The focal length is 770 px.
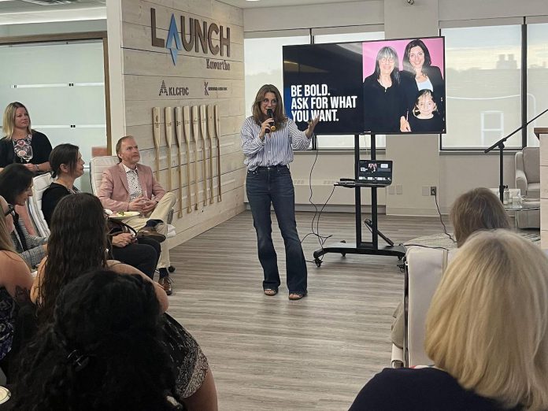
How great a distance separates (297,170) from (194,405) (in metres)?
7.65

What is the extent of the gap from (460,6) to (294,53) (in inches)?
124

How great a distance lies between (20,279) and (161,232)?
3.11 m

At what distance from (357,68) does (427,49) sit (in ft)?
2.16

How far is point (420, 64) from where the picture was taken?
688 cm

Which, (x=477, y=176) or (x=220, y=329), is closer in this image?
(x=220, y=329)

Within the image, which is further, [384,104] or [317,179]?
[317,179]

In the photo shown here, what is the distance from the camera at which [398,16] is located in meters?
9.44

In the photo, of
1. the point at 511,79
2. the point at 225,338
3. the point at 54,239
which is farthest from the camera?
the point at 511,79

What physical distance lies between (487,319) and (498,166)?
8.35 meters

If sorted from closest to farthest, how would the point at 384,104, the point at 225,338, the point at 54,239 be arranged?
the point at 54,239 < the point at 225,338 < the point at 384,104

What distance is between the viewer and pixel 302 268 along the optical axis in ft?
19.2

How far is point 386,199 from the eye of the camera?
9766mm

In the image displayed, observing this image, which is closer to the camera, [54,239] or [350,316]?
[54,239]

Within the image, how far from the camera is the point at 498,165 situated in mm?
9438

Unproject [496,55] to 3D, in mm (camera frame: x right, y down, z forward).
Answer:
(2734, -1843, 9406)

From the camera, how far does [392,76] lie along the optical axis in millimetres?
6949

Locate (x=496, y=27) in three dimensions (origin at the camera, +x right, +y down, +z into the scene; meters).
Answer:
(2.73, -2.19, 9.39)

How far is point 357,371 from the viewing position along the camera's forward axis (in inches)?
169

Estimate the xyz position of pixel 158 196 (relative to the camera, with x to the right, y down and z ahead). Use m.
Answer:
(-0.98, -0.08, 6.47)

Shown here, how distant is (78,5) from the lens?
25.1 feet

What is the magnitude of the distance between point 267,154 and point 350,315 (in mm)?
1372

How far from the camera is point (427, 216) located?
9539 mm
